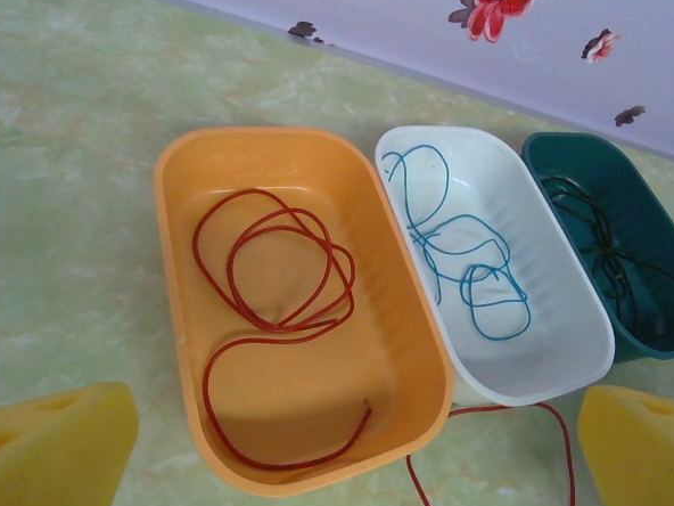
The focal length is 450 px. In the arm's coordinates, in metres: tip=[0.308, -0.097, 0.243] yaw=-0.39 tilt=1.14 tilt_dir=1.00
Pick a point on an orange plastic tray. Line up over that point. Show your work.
Orange plastic tray: pixel (287, 400)
Going straight down, the gripper lands at: (242, 470)
Offset right in the picture ≈ 0.032 m
Offset up in the picture ≈ 0.052 m
Picture right, in the arm's axes = (cos(yaw), sin(yaw)) = (cos(-0.39), sin(-0.39)) = (0.925, -0.380)
Picture up, in the arm's axes = (-sin(yaw), cos(yaw)) = (0.380, 0.925)
Move = offset right × picture right + offset up × picture up = 0.032 × (0.925, -0.380) + 0.052 × (0.380, 0.925) = (0.049, 0.036) m
Goal = tip + move = (0.308, -0.097) + (0.049, 0.036) = (0.357, -0.061) m
Distance to move = √(0.049² + 0.036²) = 0.061 m
Lined up before moving (within 0.02 m)? 0.061 ≥ 0.02, so no
